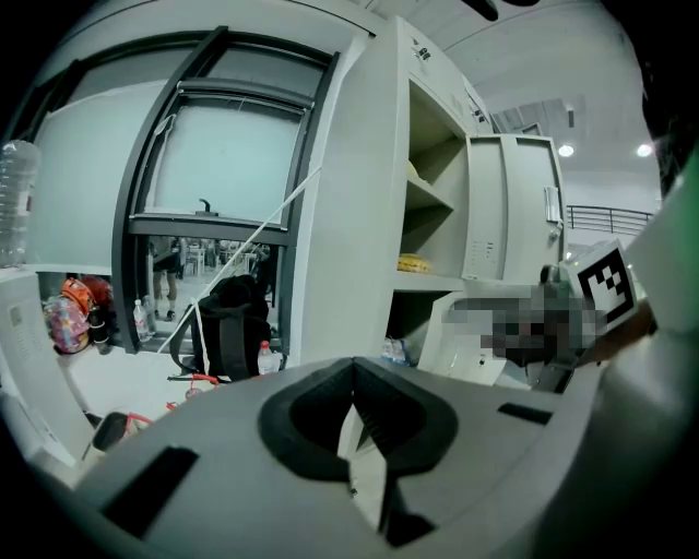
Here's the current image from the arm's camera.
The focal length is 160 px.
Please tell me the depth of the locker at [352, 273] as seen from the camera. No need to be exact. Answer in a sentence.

The picture puts the locker at [352, 273] at a depth of 30 centimeters.

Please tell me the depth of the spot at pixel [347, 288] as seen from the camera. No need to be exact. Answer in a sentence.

The picture puts the spot at pixel [347, 288] at a depth of 31 centimeters.

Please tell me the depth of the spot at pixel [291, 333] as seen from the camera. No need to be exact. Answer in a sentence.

The picture puts the spot at pixel [291, 333] at a depth of 86 centimeters.

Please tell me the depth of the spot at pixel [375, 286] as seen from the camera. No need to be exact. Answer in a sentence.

The picture puts the spot at pixel [375, 286] at a depth of 24 centimeters.

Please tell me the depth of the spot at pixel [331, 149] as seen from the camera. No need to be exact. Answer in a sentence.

The picture puts the spot at pixel [331, 149] at a depth of 46 centimeters.

